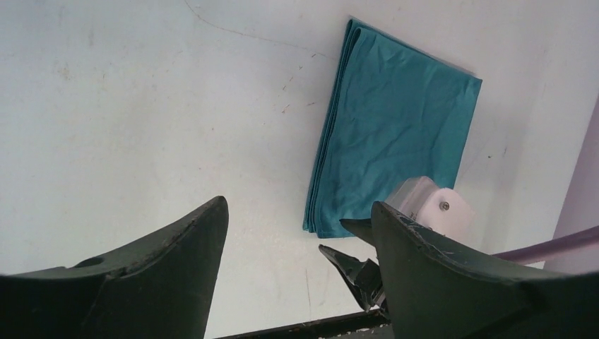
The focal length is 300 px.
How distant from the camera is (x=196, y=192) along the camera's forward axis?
0.27 metres

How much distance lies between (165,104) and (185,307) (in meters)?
0.19

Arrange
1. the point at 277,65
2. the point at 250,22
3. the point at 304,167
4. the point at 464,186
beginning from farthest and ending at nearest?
1. the point at 464,186
2. the point at 304,167
3. the point at 277,65
4. the point at 250,22

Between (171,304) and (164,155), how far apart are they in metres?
0.19

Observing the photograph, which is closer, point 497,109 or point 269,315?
point 269,315

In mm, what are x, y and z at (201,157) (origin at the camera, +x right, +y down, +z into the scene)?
(-89, -12, 270)

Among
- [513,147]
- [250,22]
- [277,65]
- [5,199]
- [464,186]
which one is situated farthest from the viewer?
[513,147]

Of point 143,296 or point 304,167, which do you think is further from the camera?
point 304,167

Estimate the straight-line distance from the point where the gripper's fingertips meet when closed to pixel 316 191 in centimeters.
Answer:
18.8

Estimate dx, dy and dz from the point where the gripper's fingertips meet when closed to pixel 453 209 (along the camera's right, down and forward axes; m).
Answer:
(0.094, 0.006, 0.034)

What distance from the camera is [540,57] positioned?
0.52 metres

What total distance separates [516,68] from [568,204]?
437mm

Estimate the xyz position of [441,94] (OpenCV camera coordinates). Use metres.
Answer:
(0.187, -0.102, 0.403)

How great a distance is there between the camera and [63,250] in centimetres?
23.2

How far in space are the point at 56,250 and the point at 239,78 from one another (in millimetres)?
200

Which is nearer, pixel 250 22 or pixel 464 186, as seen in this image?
pixel 250 22

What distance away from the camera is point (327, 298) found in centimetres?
38.6

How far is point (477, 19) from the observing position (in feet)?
1.37

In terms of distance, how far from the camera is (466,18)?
0.40 m

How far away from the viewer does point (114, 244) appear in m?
0.25

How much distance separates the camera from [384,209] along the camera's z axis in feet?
0.42

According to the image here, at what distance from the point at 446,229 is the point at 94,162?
10.00 inches

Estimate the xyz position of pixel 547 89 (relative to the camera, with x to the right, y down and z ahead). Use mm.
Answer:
(454, -150, 553)

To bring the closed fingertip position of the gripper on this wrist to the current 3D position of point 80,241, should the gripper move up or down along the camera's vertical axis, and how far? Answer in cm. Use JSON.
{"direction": "down", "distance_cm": 3.8}

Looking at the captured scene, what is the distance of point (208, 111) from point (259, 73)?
0.06m

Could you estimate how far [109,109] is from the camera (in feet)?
0.75

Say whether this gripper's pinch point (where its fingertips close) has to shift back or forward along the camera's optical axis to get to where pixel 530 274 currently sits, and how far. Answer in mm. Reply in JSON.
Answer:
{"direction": "back", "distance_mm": 92}
